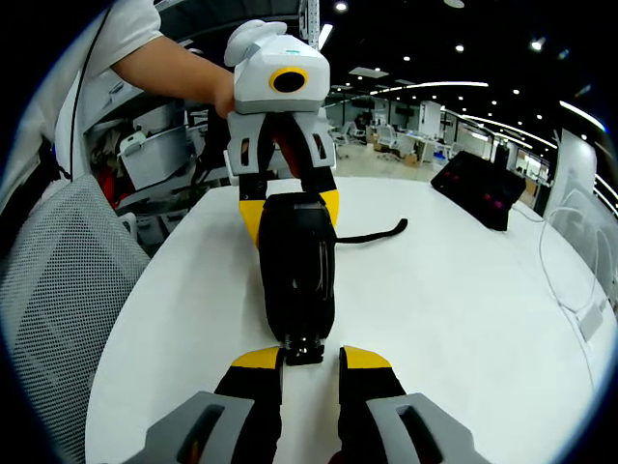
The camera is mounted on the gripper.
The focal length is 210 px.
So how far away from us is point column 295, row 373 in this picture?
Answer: 4.5 in
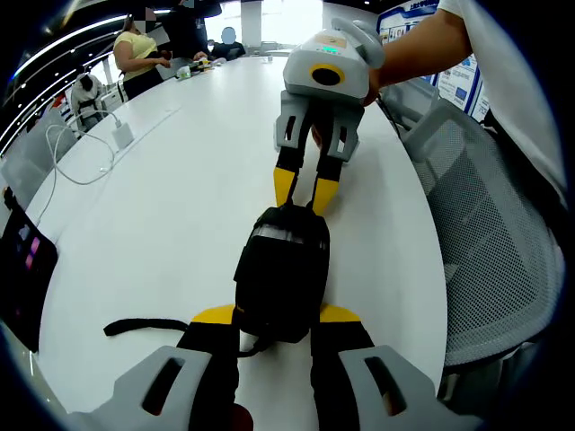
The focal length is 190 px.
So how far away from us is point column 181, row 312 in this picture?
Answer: 5.6 in
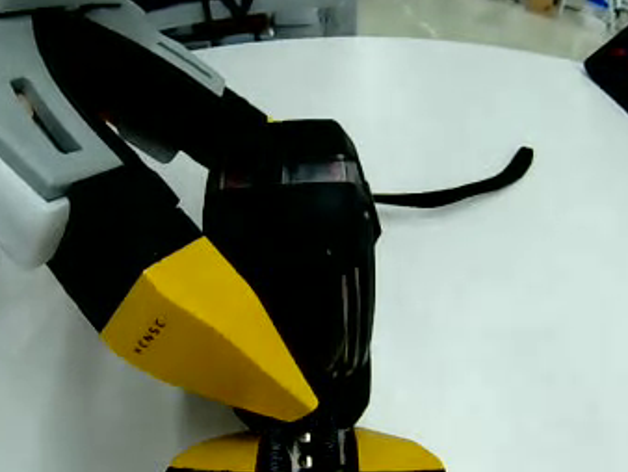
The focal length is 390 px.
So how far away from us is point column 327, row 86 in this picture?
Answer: 12.3 in
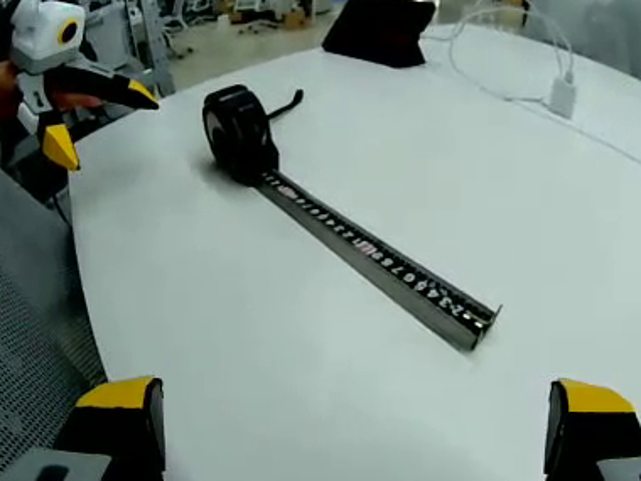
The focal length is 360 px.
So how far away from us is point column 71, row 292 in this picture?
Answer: 10.6 in
